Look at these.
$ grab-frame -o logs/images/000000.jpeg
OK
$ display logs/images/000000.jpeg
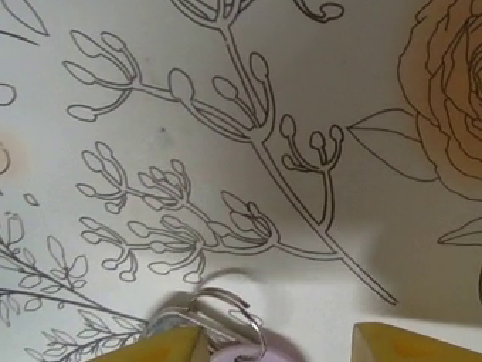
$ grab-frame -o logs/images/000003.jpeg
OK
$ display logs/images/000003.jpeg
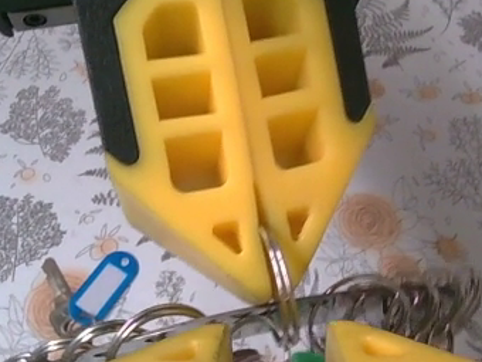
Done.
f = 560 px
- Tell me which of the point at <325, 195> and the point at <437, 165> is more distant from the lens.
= point at <437, 165>
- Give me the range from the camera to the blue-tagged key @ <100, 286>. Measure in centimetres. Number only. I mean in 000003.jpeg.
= 33.6
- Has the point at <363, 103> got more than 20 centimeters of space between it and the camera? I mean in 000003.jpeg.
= No.
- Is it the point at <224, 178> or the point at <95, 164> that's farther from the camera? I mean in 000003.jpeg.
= point at <95, 164>
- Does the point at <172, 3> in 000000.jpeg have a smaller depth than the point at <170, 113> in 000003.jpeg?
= Yes.
